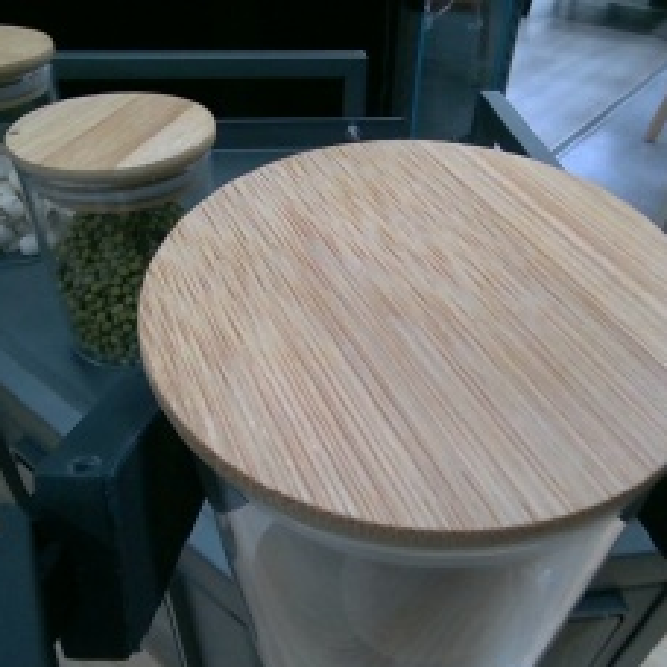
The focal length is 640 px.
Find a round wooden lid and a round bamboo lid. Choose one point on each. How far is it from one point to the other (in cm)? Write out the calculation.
Round wooden lid: at (431, 343), depth ≈ 6.9 cm
Round bamboo lid: at (106, 138), depth ≈ 21.3 cm
Offset in the image plane ≈ 11.6 cm
Depth offset = 21.3 - 6.9 = 14.4 cm
Distance = sqrt(offset in the image plane^2 + depth offset^2) = sqrt(11.6^2 + 14.4^2) = 18.5 cm
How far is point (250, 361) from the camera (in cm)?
6.7
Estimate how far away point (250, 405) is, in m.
0.063
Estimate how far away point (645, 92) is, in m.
2.386
